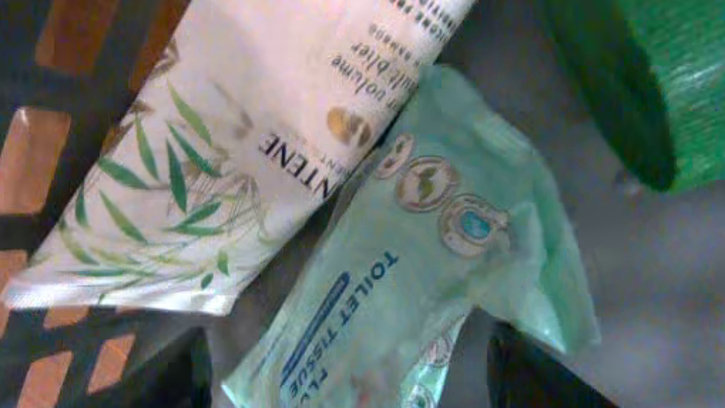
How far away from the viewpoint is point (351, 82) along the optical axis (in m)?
0.109

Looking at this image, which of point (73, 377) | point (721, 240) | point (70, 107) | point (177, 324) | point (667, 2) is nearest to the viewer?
point (667, 2)

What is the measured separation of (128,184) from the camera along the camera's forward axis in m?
0.107

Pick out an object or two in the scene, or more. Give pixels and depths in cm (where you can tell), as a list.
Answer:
- green roll (665, 44): 6.7 cm
- pale green toilet tissue pack (422, 284)

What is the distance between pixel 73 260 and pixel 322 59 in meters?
0.076

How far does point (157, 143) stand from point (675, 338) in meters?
0.142

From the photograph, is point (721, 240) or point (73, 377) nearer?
point (721, 240)

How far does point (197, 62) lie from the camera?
0.359 ft

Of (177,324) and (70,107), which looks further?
(177,324)

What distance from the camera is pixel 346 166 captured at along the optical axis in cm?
11.6

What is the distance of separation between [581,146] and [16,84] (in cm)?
13.7

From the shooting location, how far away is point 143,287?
0.122 metres

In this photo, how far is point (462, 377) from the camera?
0.144m

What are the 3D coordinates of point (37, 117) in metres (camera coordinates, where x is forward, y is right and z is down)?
(0.094, -0.068, -0.018)

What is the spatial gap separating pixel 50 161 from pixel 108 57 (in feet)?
0.088

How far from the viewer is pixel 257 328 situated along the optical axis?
166mm

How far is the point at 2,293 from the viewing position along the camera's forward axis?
10.7 centimetres

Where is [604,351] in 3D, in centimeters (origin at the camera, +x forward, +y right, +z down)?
(13.0, 6.7, 4.1)
